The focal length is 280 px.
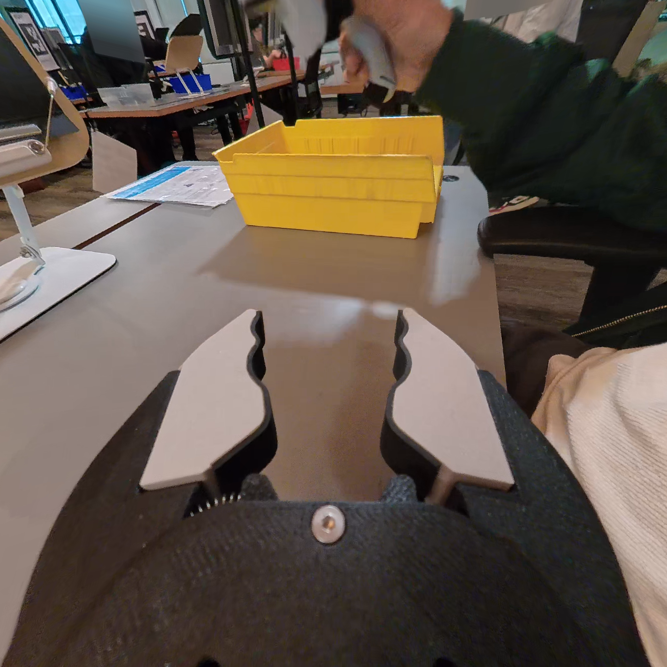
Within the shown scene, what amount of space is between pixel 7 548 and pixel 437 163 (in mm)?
624

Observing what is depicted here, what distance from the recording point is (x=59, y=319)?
310mm

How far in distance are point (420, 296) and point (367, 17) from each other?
0.246 meters

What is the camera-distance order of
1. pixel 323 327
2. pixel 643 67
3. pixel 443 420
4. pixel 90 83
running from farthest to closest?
pixel 643 67 → pixel 90 83 → pixel 323 327 → pixel 443 420

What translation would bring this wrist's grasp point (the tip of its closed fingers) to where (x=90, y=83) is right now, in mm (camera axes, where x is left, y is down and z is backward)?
(1968, -2019, -2124)

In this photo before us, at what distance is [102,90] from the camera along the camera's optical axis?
1.983 meters

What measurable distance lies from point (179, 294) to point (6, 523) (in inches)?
8.92

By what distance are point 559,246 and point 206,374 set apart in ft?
1.178

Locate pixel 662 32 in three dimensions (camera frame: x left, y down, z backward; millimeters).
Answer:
(-3206, -2932, -2726)

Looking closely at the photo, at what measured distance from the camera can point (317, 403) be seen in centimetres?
21.6

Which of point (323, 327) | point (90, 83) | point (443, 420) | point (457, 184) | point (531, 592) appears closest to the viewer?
point (531, 592)

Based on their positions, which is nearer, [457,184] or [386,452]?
[386,452]

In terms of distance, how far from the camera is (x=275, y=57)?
3225 mm

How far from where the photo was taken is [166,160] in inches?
94.38

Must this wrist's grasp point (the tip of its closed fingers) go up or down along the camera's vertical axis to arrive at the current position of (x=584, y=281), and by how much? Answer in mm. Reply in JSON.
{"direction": "up", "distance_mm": 248}

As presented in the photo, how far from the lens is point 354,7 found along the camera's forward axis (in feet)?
0.755

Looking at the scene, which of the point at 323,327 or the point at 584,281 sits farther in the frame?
the point at 584,281

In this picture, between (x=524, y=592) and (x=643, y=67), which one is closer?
(x=524, y=592)

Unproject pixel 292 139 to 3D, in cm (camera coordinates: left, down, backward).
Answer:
(7.5, -35.4, -51.1)

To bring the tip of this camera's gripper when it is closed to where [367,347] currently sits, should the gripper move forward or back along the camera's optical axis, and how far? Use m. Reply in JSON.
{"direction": "forward", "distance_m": 0.109}

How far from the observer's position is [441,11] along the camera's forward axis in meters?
0.231

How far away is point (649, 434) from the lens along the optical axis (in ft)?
0.510

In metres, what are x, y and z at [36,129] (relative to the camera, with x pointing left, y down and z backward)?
(0.299, -0.205, -0.282)

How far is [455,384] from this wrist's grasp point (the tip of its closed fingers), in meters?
0.075

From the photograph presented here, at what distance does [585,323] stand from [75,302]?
1.972 feet

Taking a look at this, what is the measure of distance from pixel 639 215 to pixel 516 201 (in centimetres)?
177.1

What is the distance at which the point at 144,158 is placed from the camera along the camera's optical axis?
2.096m
